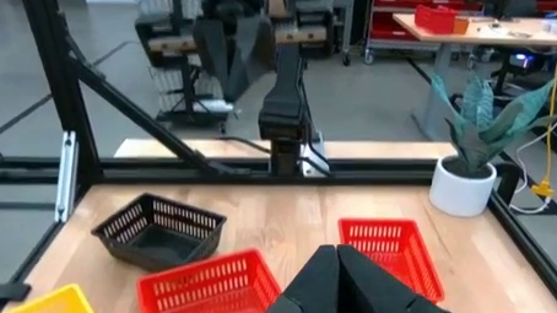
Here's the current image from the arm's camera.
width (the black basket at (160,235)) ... 16.0 cm
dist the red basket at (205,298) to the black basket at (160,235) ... 16.0 cm
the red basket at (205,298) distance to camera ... 50.4 cm
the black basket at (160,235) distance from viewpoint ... 61.3 cm
